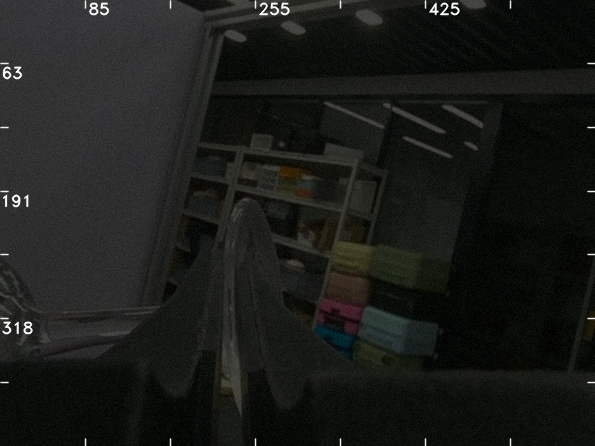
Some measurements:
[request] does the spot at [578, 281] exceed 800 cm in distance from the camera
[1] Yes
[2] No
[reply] 2
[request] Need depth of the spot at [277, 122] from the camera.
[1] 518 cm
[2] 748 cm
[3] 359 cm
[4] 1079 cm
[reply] 1
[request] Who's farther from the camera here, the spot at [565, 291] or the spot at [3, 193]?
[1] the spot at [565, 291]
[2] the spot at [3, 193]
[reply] 1
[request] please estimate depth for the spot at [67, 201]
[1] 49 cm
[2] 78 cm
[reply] 2
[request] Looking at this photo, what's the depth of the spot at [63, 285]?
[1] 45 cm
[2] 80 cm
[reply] 2
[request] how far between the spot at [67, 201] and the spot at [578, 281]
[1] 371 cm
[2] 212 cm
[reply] 1
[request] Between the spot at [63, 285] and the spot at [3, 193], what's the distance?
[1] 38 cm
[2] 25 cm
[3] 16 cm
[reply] 3
